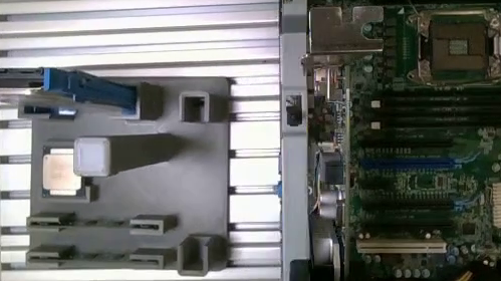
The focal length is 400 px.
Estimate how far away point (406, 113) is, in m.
0.40
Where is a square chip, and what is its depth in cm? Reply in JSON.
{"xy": [460, 43], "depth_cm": 39.5}
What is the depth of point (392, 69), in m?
0.40
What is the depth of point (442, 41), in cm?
39.6
